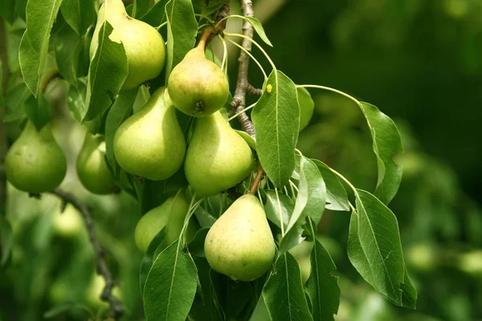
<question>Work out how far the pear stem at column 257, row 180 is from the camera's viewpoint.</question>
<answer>92.1 cm</answer>
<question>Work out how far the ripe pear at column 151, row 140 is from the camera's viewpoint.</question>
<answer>89.8 cm</answer>
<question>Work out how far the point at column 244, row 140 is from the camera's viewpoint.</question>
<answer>93.1 cm</answer>
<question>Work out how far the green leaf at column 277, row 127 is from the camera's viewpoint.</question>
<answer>90.8 cm</answer>
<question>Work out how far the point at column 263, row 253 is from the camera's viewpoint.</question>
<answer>86.6 cm</answer>
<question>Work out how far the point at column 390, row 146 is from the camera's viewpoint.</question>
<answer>99.8 cm</answer>
